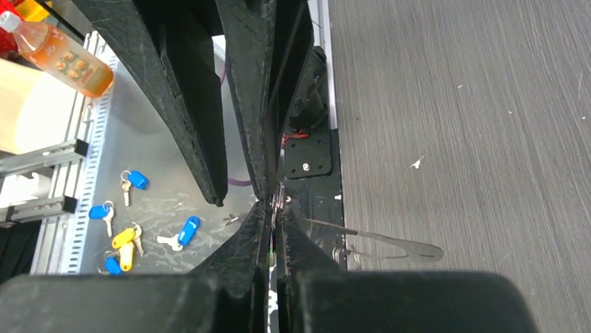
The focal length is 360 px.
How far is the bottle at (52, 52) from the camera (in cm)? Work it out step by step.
Real span ≈ 7.4 cm
Endpoints: (41, 69), (66, 35)
Apparent span = √((66 − 41)² + (69 − 35)²) = 42 px
Depth = focal length × real span / apparent span = 360 × 7.4 / 42 = 63.4 cm
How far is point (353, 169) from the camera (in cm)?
49.8
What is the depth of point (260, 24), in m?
0.107
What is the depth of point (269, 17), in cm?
10.5
